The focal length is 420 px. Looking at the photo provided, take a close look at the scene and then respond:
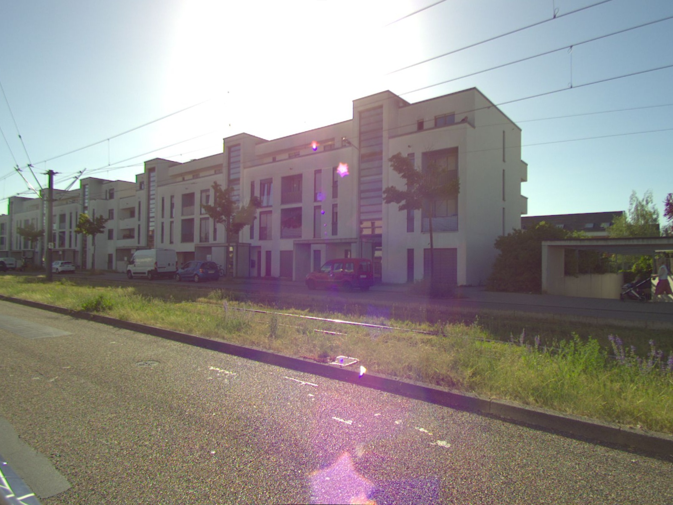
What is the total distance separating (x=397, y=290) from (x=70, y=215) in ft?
198

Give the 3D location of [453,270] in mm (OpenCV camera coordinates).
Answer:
(7256, 1073, 26228)

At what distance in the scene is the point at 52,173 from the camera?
2714 cm

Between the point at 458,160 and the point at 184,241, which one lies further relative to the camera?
the point at 184,241

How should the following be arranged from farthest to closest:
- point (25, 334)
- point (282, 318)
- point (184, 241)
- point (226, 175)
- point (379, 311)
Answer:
point (184, 241), point (226, 175), point (379, 311), point (282, 318), point (25, 334)

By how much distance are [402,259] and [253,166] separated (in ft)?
61.9

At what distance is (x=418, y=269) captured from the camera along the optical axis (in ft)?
90.5

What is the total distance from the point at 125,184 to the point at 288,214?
34.6m

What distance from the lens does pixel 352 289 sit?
2140 centimetres

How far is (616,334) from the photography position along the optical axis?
29.0 ft

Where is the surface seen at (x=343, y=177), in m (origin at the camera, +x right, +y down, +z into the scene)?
(0.53, -5.47, 31.58)

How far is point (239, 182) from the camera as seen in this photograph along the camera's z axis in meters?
38.9

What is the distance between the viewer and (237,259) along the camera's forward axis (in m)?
34.4

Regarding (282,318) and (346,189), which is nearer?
(282,318)

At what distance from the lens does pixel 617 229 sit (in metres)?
51.0

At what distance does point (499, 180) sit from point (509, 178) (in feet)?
8.29

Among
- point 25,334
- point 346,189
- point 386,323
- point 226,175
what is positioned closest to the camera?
point 25,334

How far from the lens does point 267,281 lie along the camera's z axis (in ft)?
104

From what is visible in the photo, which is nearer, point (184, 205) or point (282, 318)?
point (282, 318)

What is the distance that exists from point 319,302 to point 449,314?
5.21 m

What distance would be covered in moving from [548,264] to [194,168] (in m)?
37.7

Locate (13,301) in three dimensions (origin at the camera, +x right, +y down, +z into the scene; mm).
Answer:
(-11058, 1619, 14060)

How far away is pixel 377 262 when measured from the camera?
3004 cm
